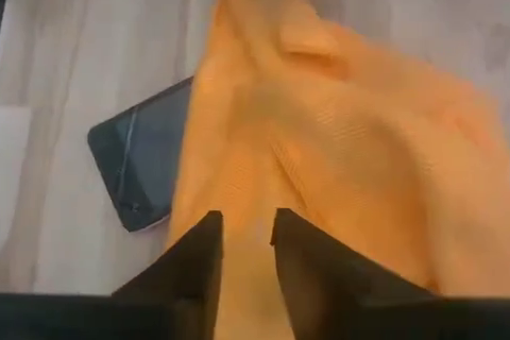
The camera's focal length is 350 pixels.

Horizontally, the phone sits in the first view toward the left.
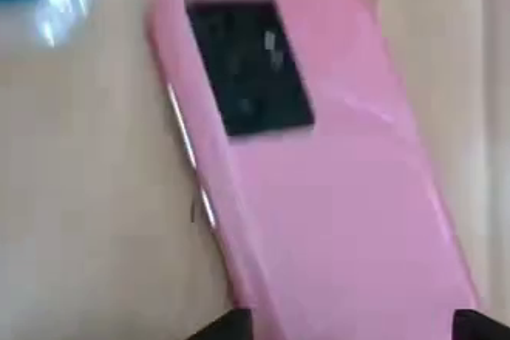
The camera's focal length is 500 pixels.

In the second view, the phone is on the right.
